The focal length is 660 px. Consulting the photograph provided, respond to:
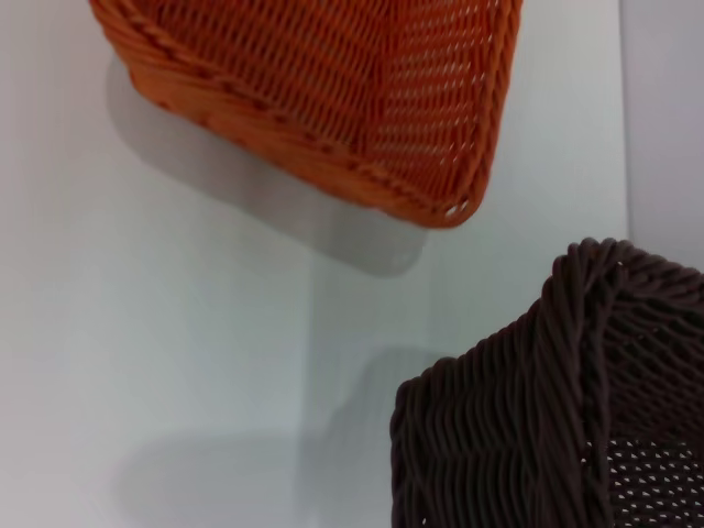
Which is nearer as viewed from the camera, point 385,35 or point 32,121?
point 32,121

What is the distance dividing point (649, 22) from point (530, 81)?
13.5 cm

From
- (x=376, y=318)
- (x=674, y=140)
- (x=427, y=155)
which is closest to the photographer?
(x=427, y=155)

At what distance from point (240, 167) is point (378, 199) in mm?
98

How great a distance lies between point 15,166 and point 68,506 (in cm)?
14.9

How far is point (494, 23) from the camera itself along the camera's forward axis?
350 millimetres

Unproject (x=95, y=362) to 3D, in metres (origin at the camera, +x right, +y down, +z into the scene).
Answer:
(-0.119, 0.044, 0.302)

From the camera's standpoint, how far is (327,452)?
1.184ft

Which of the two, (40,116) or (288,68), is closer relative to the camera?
(40,116)

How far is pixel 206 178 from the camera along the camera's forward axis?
34.3 cm

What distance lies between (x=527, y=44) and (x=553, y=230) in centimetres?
14.0

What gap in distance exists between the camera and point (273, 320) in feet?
1.161

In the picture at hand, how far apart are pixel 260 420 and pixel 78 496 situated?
89 mm

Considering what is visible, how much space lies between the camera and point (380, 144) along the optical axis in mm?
372

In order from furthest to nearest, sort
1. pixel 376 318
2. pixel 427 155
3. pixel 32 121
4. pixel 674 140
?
pixel 674 140 → pixel 376 318 → pixel 427 155 → pixel 32 121

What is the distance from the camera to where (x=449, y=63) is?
1.181ft

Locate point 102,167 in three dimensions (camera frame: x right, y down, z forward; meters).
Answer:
(-0.120, -0.046, 0.315)

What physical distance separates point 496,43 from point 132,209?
0.199m

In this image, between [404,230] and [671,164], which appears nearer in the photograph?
[404,230]

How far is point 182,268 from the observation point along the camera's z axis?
0.330 metres

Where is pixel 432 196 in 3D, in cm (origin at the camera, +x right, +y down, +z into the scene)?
(3.5, -3.3, 31.5)

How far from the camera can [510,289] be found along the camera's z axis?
45.6cm

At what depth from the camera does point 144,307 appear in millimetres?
317
